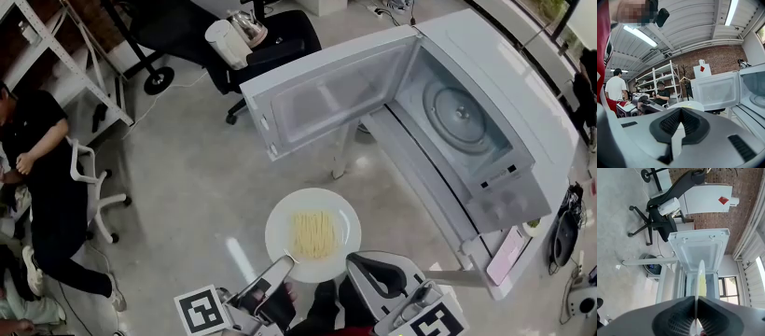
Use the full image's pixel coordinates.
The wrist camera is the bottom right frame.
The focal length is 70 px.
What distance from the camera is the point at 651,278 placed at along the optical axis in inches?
45.96

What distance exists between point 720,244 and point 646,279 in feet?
3.718

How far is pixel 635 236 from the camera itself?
944 millimetres

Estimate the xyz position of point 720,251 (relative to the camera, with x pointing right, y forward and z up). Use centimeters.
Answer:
(18.1, 31.4, 0.5)

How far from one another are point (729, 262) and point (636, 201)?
388.5cm

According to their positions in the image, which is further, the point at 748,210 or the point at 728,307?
the point at 748,210

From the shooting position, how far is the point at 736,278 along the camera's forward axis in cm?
264.0

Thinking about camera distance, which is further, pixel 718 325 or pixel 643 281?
pixel 643 281

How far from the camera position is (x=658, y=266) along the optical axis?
1.254m

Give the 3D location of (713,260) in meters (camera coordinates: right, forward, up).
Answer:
(0.176, 0.375, -0.044)

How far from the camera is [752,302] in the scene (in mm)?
1482

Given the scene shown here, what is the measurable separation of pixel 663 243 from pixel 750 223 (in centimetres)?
248.8

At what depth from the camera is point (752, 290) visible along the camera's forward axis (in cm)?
164.8

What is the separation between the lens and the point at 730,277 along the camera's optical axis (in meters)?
2.778

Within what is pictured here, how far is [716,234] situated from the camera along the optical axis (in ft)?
0.836

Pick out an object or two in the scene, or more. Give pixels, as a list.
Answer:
- plate [699, 278]

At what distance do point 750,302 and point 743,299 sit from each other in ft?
0.874

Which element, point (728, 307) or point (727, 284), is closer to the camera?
point (728, 307)
